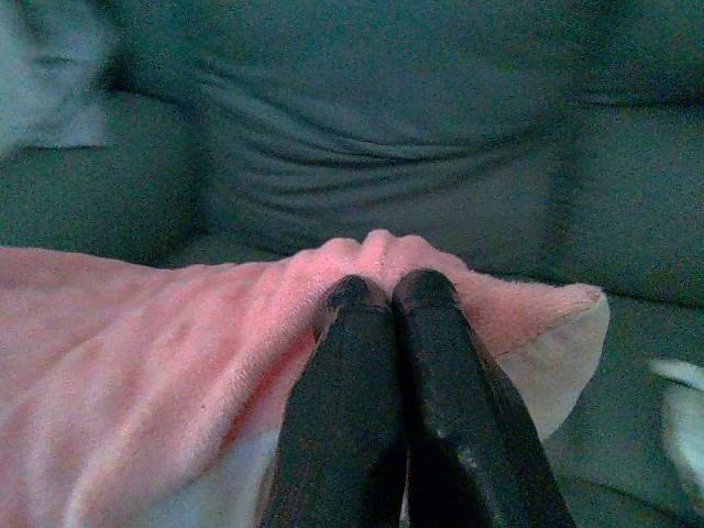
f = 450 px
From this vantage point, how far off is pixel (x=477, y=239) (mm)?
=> It's roughly 556 millimetres from the lens.
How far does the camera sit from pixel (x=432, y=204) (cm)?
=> The depth is 54.8 centimetres.
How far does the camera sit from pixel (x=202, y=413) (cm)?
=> 9.2 centimetres, roughly.
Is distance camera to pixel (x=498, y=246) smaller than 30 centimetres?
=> No.
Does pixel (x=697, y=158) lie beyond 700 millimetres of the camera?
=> No.
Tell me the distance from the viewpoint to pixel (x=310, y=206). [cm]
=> The camera is 56.6 centimetres from pixel (x=310, y=206).
